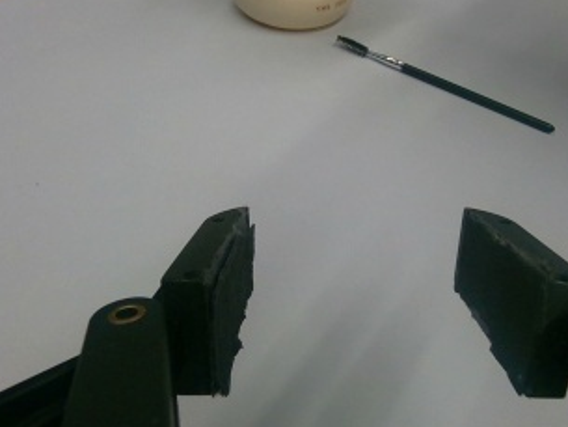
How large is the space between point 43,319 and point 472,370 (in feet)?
0.595

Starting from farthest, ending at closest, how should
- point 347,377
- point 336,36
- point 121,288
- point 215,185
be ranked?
1. point 336,36
2. point 215,185
3. point 121,288
4. point 347,377

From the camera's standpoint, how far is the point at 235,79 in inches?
11.11

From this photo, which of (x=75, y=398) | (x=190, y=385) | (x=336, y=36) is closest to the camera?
(x=75, y=398)

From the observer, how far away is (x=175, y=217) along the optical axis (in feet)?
0.690

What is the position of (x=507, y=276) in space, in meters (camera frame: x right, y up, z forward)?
(0.045, -0.013, 0.077)

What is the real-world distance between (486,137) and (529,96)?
0.220 ft

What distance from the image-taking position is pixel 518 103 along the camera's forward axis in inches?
10.84

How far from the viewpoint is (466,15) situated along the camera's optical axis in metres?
0.350

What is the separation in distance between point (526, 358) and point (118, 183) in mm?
207

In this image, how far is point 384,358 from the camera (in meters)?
0.167

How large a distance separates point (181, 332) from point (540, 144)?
0.266 metres

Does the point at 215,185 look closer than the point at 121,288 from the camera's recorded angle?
No

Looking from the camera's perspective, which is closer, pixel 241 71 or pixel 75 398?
pixel 75 398

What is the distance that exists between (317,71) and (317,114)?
1.88 inches

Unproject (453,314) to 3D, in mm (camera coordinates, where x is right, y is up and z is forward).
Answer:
(78, -46, 179)

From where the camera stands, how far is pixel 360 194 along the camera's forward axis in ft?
0.724

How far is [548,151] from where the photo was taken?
0.246 metres

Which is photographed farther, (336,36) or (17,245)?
(336,36)

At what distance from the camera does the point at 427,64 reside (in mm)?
300

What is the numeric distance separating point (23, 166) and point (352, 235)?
182 millimetres

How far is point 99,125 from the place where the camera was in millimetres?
251

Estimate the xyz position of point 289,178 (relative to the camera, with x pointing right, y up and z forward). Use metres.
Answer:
(0.004, 0.020, 0.227)
